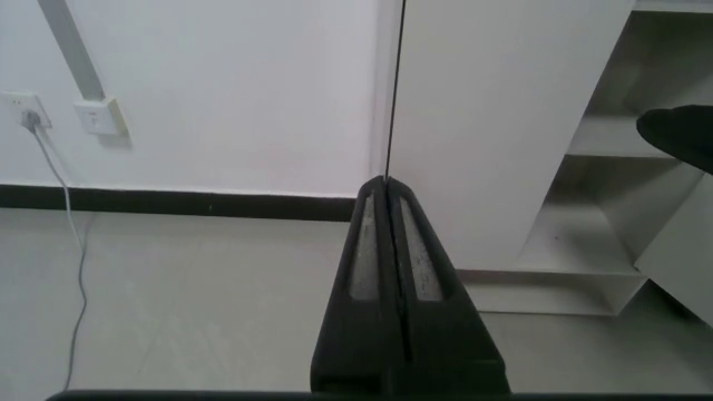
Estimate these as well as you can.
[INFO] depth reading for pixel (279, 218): 31.9 in
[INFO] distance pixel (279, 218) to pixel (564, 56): 24.0 in
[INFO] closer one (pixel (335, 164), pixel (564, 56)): pixel (564, 56)
